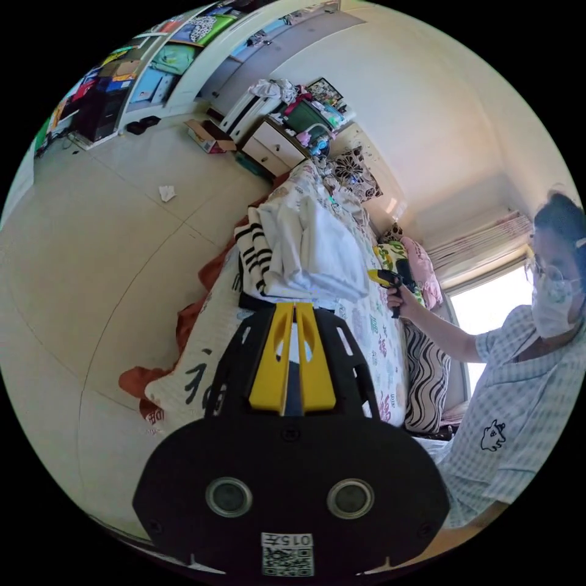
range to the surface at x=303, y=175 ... 88.9 centimetres
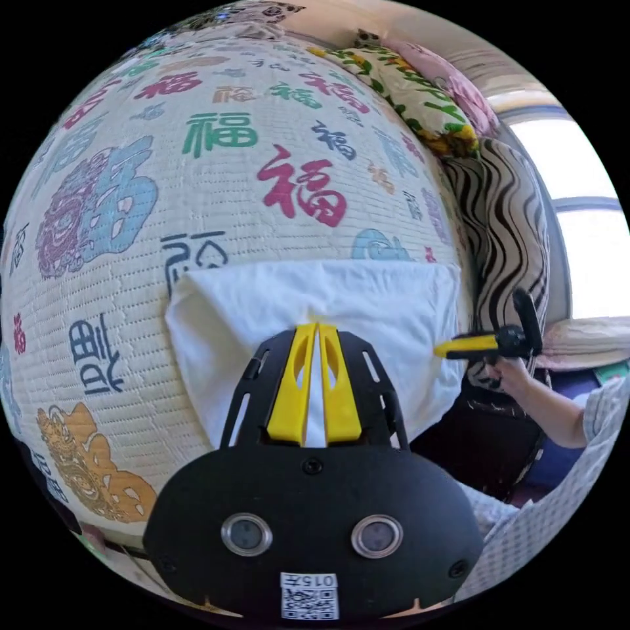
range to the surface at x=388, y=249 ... 24.4 centimetres
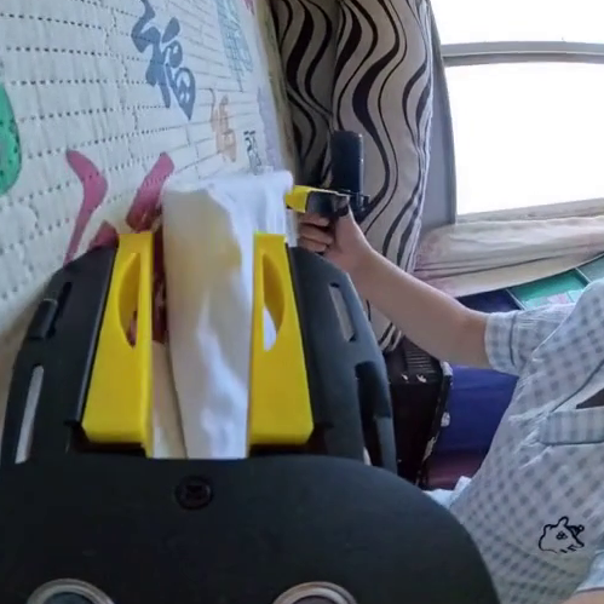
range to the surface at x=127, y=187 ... 13.1 centimetres
